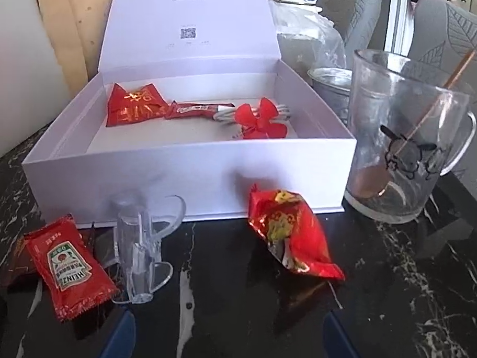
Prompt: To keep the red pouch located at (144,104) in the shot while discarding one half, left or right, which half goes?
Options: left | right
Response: right

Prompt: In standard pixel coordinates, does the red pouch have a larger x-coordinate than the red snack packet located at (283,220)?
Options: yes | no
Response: no

